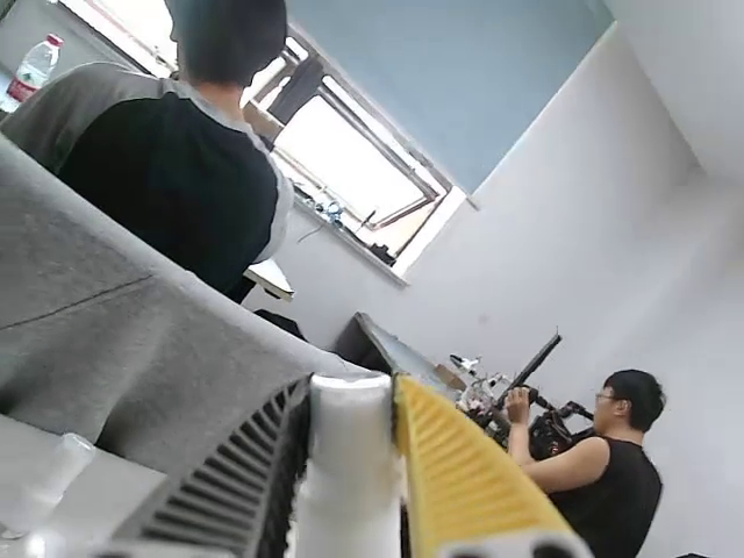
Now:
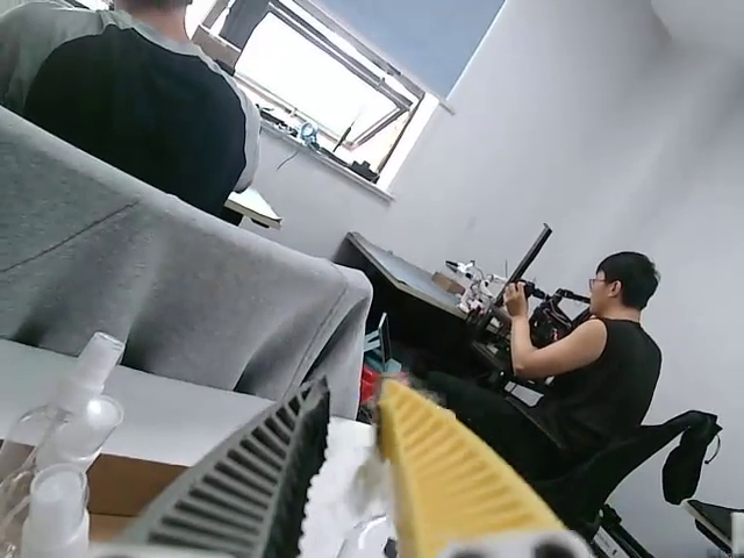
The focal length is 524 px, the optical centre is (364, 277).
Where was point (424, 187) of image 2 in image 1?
[440, 277]
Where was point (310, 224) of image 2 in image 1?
[322, 298]
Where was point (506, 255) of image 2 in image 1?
[514, 357]
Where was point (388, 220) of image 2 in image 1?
[400, 304]
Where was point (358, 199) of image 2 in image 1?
[373, 280]
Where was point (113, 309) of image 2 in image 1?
[100, 385]
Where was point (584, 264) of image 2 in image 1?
[593, 377]
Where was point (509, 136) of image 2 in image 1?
[530, 240]
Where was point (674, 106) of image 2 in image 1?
[696, 233]
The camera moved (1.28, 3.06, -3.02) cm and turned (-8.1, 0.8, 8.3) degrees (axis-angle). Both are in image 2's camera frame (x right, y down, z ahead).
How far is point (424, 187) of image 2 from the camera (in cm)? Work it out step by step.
Match in image 1: (440, 277)
Lens distortion: small
Corrected for the turn = (440, 277) rotated by (8.1, -0.8, -8.3) degrees = (427, 192)
Parallax in y = 192 - 187 = 5 px, too small to triangulate
Depth by eye ~ 278.3 cm
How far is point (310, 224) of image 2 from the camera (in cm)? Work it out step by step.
Match in image 1: (322, 298)
Lens distortion: small
Corrected for the turn = (322, 298) rotated by (8.1, -0.8, -8.3) degrees = (313, 230)
Parallax in y = 230 - 224 = 6 px, too small to triangulate
Depth by eye ~ 259.4 cm
